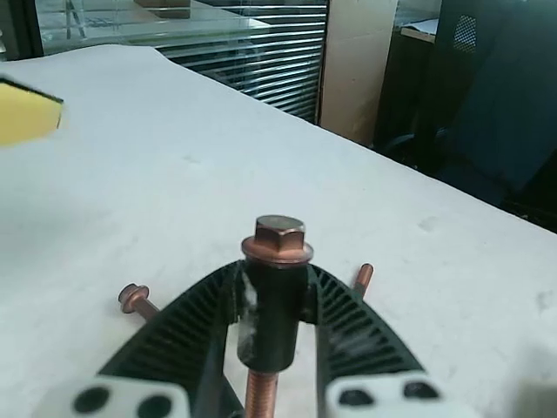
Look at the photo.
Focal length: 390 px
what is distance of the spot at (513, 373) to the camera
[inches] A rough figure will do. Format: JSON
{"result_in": 10}

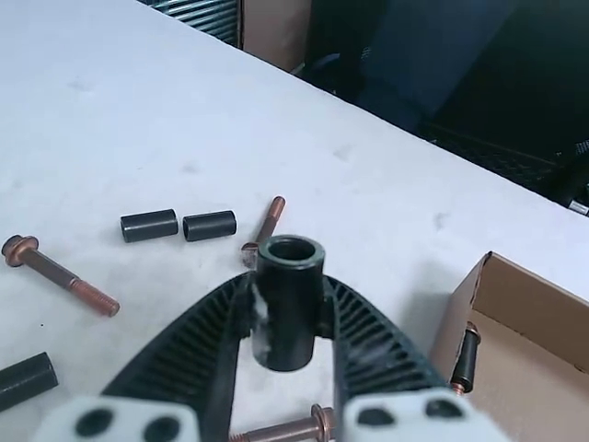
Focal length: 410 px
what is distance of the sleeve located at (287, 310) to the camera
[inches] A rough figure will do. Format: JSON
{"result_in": 5}

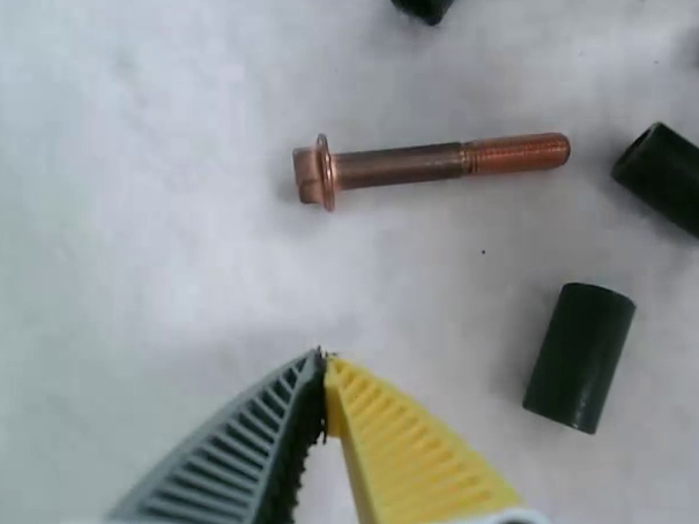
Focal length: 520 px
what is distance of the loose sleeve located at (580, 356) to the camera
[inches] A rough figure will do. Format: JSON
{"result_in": 5}

